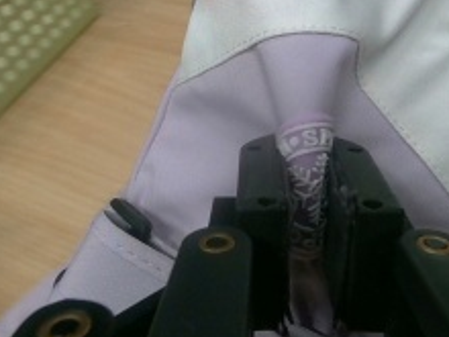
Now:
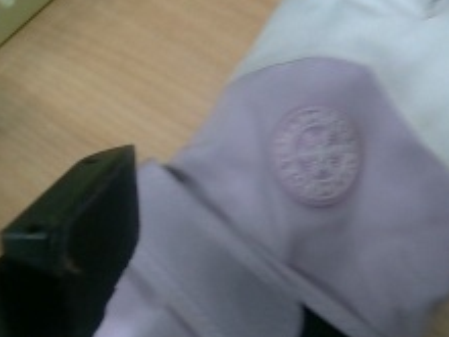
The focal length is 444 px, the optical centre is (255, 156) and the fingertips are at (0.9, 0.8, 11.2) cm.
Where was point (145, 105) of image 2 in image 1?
[72, 191]
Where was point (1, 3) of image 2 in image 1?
out of view
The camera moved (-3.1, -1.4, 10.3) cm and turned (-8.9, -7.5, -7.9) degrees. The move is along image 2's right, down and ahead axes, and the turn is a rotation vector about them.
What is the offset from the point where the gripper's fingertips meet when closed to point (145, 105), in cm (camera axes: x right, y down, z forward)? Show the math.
Same point in image 1: (72, 191)
Lens distortion: small
Without the rotation = (72, 191) rotated by (8.9, 7.5, 7.9) degrees = (138, 101)
Disparity in x = 138 - 145 = -7 px, too small to triangulate
Depth by eye ≈ 23.7 cm
Right of the camera = (x - centre x) * depth / focal length = (145 - 255) * 23.7 / 444 = -5.9 cm
Down from the camera = (y - centre y) * depth / focal length = (105 - 156) * 23.7 / 444 = -2.7 cm
From the fingertips = (right, down, depth) - fingertips = (-5.9, -2.7, 23.7) - (0.9, 0.8, 11.2) = (-6.8, -3.5, 12.5) cm
Between the fingers? no
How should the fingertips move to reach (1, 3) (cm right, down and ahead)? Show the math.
Same point in image 1: out of view, so can't triangulate
Depth by eye ≈ 25.8 cm
Right of the camera ≈ -14.9 cm
Down from the camera ≈ -9.0 cm
From the fingertips = (right, down, depth) - fingertips = (-14.9, -9.0, 25.8) - (0.9, 0.8, 11.2) = (-15.8, -9.8, 14.6) cm
Between the fingers? no
